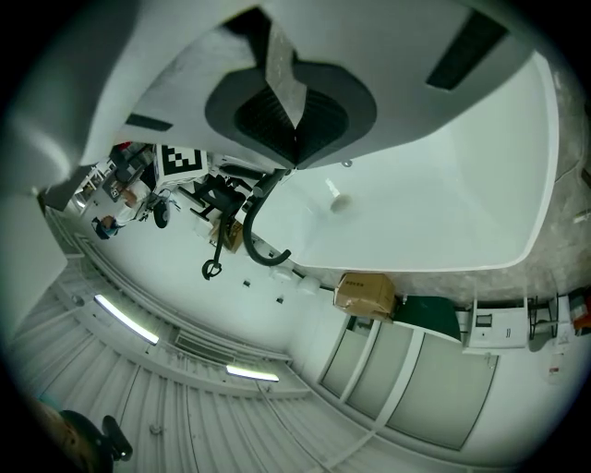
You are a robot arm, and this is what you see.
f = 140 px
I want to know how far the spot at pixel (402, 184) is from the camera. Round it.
~0.7 m.
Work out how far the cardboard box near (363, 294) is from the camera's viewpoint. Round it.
~1.9 m.
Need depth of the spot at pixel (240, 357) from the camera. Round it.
~2.6 m.
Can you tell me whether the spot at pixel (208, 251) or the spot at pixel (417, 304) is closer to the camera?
The spot at pixel (417, 304).
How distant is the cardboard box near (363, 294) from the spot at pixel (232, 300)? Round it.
~2.9 m.
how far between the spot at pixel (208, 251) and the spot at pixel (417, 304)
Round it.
~4.3 m.
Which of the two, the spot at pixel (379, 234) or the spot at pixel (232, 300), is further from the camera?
The spot at pixel (232, 300).
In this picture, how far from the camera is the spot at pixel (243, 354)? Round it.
~2.6 m.
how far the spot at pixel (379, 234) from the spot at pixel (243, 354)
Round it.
~3.8 m.
